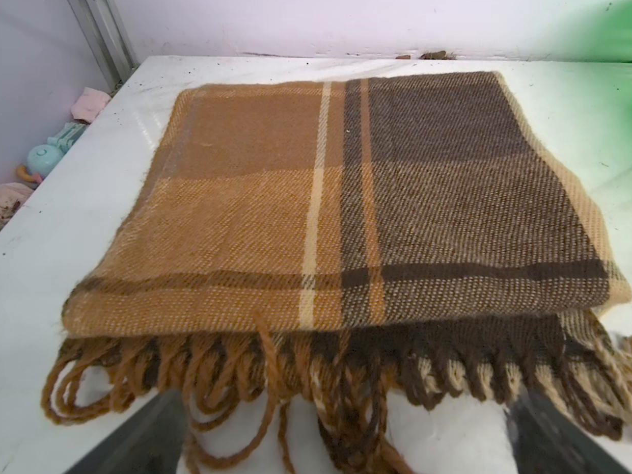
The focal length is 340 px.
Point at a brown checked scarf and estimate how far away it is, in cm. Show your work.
Pixel: (358, 244)
Edge pixels: (64, 305), (630, 296)
Size in pixels = √((630 - 64)² + (305 - 296)²) = 566 px
Actual size ≈ 26.8 cm
Depth = focal length · actual size / size in pixels = 340 · 26.8 / 566 = 16.1 cm
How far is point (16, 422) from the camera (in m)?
0.158
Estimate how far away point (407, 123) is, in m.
0.250
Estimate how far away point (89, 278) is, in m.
0.177
